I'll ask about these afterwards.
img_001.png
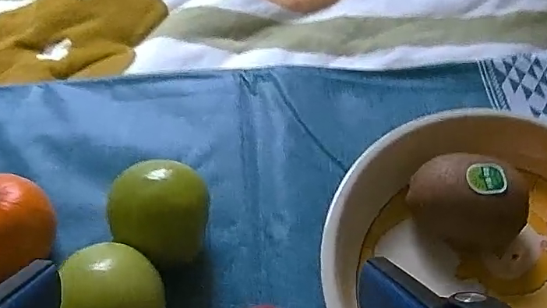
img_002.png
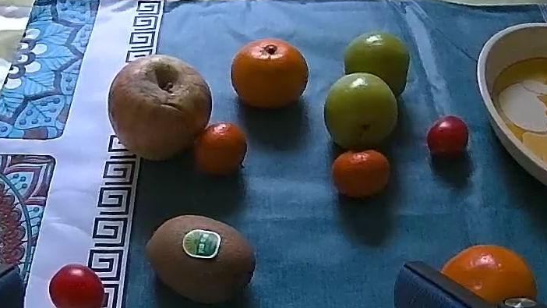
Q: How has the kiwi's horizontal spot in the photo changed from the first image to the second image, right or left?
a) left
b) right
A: a
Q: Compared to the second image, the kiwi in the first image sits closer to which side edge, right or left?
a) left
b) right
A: b
